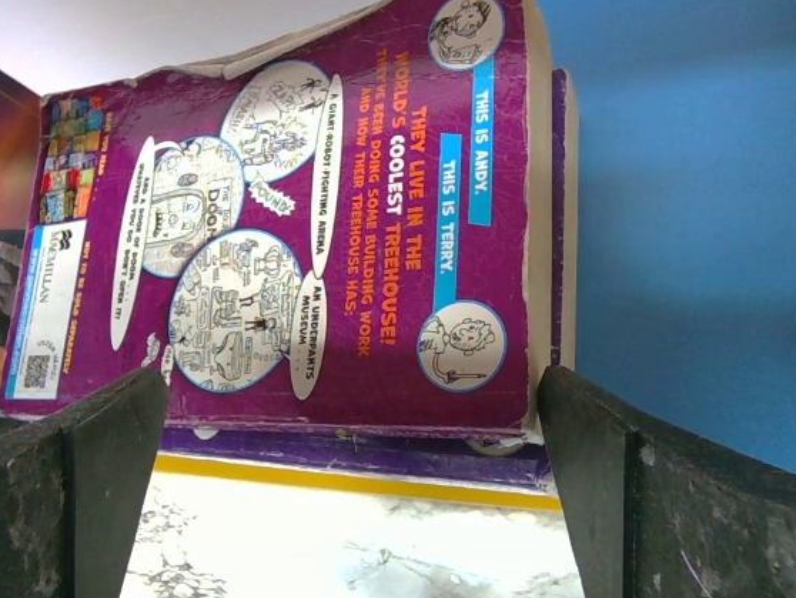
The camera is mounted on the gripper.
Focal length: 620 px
Find the true width of the purple book at [288, 247].
A) 37.5 cm
B) 12.9 cm
C) 22.0 cm
B) 12.9 cm

Depth of the purple book at [288, 247] from the viewer?
A) 65.5 cm
B) 18.5 cm
C) 9.8 cm
D) 34.8 cm
B) 18.5 cm

